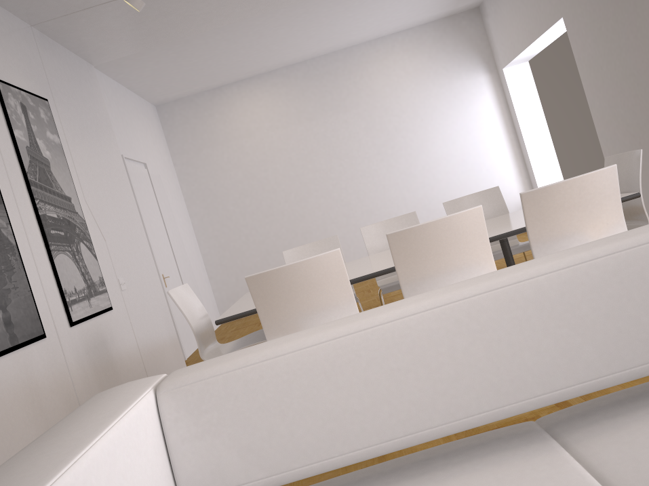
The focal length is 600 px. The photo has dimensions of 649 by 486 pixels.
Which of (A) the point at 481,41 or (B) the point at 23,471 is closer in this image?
(B) the point at 23,471

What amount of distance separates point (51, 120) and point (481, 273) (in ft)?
12.0

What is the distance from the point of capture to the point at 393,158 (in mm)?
9207

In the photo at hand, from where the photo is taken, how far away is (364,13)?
7794mm

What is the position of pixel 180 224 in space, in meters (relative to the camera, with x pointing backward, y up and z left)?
(-8.57, 0.27, 2.06)

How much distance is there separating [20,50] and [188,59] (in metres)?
3.06

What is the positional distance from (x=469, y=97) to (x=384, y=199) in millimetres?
2042

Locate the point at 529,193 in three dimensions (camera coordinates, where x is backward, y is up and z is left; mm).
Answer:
(-2816, 233, -965)

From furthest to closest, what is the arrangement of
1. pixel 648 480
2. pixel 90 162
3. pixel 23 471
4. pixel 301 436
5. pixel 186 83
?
pixel 186 83
pixel 90 162
pixel 301 436
pixel 648 480
pixel 23 471

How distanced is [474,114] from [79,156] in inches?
239

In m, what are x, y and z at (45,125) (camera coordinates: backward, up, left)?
(-4.62, 0.91, 2.15)

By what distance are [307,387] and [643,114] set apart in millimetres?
5579

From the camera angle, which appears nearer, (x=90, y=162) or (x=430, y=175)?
(x=90, y=162)

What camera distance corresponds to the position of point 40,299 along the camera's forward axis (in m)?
3.84

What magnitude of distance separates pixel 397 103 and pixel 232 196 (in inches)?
114

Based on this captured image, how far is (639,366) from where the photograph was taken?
1169mm

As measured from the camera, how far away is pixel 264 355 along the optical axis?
4.03 ft

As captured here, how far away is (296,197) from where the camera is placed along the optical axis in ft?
30.4

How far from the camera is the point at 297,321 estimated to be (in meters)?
2.92

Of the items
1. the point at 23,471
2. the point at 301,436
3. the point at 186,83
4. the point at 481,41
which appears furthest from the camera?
the point at 481,41

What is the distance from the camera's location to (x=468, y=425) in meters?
1.18

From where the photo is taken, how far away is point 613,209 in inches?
113

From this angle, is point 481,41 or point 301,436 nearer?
point 301,436
